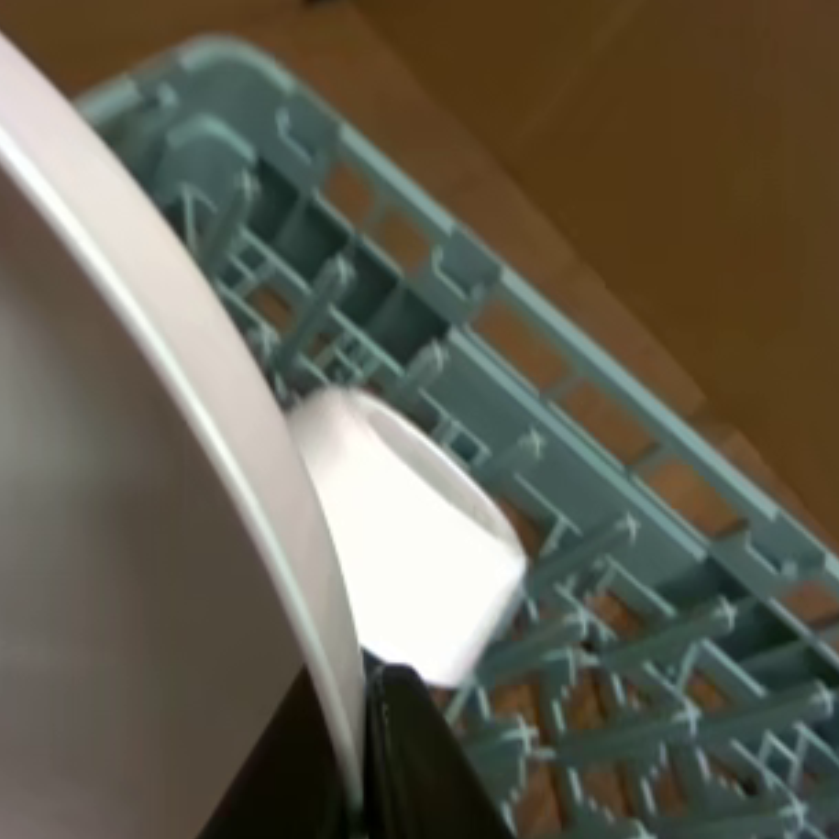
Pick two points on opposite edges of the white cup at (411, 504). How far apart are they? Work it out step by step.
True size ≈ 9.8 cm
Endpoints: (376, 397), (467, 674)
Apparent size = √((467 − 376)² + (674 − 397)²) = 292 px
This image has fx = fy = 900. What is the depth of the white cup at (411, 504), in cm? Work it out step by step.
Depth = focal length × true size ÷ apparent size = 900 × 9.8 ÷ 292 = 30.2 cm
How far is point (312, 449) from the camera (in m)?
0.287
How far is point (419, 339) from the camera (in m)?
0.423
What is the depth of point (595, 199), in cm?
55.6
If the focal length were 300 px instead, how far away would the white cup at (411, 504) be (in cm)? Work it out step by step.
Depth = focal length × true size ÷ apparent size = 300 × 9.8 ÷ 292 = 10.1 cm
